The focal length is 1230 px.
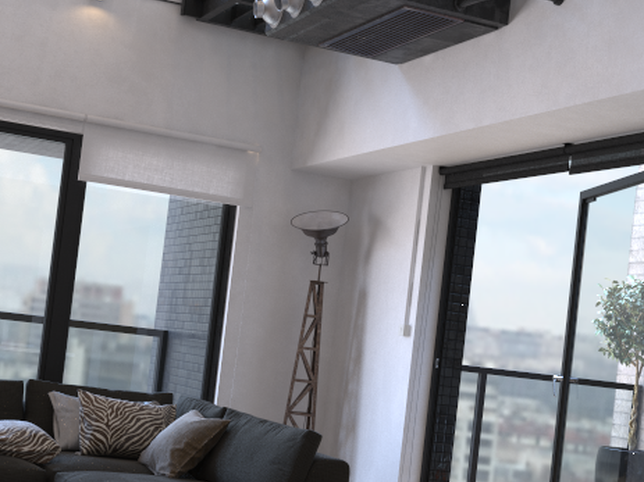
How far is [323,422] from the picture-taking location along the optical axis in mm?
7311

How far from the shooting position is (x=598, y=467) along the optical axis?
601 centimetres

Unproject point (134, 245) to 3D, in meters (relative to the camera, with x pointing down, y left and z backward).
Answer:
(0.02, 1.06, -6.96)

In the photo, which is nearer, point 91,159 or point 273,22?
point 273,22

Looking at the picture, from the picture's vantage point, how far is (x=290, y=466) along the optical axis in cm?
487

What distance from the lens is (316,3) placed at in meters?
5.34

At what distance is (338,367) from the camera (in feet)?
23.7

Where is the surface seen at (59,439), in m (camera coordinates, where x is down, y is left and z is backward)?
(0.97, 1.28, -5.95)

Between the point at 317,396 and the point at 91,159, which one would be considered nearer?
the point at 91,159

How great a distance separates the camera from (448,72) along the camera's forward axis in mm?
5697

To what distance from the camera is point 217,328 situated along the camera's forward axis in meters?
7.11

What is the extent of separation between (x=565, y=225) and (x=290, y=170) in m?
38.3

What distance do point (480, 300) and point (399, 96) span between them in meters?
39.0

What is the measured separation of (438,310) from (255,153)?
1.49m

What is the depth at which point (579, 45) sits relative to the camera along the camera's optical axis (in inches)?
189

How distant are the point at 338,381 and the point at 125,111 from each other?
6.48ft

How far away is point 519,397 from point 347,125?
3.39 meters

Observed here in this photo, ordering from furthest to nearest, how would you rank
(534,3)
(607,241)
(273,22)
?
1. (607,241)
2. (273,22)
3. (534,3)

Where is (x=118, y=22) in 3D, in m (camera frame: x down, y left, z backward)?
(-1.21, 1.13, -6.88)

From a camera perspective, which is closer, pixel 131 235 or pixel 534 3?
pixel 534 3

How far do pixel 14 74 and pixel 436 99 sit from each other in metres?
2.36

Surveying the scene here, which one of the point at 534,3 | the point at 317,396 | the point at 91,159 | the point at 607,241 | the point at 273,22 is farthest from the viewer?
the point at 317,396

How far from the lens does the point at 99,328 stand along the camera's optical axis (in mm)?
6854
